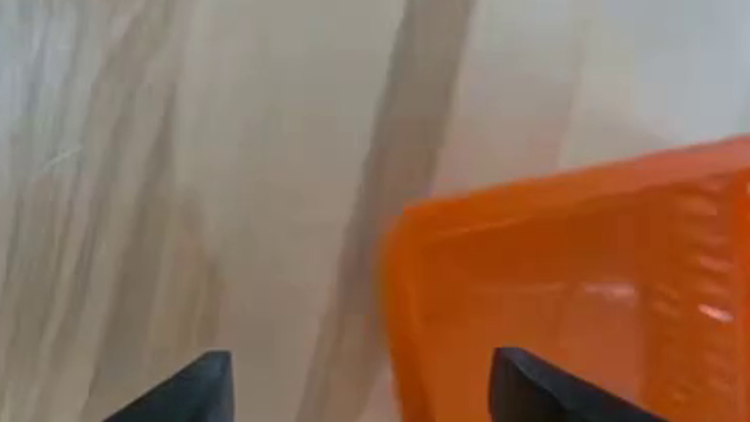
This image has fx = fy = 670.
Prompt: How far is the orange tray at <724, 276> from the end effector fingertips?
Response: 11.4 centimeters

